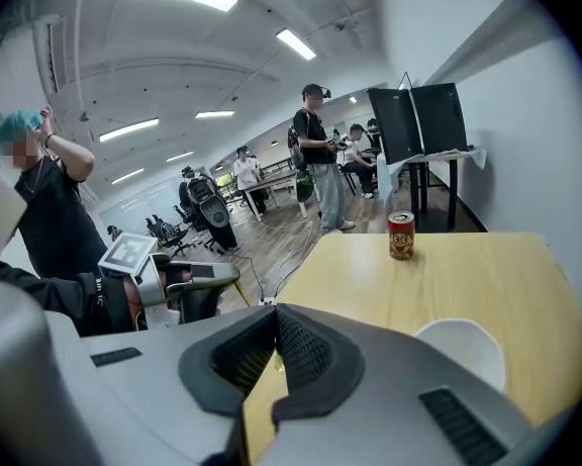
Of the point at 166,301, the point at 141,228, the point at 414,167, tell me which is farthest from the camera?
the point at 141,228

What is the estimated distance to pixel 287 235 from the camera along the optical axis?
87.33 inches

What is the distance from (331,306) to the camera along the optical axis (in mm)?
261

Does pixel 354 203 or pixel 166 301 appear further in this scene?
pixel 354 203

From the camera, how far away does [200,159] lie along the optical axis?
4.819 metres

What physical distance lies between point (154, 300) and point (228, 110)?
4.844 m

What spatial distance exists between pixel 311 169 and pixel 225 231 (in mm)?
1605

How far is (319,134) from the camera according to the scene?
1.338m

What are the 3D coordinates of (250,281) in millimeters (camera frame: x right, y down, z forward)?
(-435, 526, 1563)

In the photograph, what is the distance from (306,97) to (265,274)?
188.6cm

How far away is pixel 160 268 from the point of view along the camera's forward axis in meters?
0.155

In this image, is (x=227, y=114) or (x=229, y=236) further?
(x=227, y=114)

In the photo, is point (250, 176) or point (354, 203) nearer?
point (354, 203)

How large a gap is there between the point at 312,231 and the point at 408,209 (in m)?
1.281

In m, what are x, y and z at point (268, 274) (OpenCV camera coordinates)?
(-0.238, 0.443, 1.578)

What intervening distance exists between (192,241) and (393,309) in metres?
4.378

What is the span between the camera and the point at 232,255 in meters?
2.241

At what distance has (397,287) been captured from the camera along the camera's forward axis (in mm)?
240

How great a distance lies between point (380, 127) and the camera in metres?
0.719

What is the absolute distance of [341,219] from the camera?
1.773 m

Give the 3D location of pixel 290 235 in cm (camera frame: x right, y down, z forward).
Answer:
(-0.7, 2.9, 218.4)

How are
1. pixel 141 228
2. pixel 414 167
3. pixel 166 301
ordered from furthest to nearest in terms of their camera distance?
pixel 141 228
pixel 414 167
pixel 166 301

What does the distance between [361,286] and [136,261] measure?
357 millimetres
